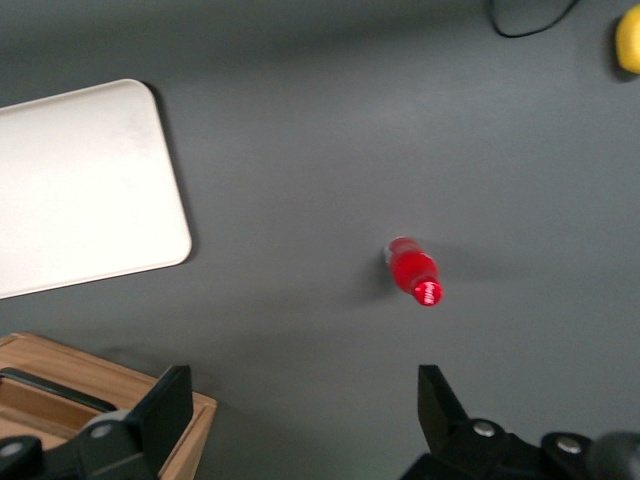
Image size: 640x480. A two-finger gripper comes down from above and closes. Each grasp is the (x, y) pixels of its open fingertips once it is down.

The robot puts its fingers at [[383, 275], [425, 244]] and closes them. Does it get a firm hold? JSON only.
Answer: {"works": false, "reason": "misses"}

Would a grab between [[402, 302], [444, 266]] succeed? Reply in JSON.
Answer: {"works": true}

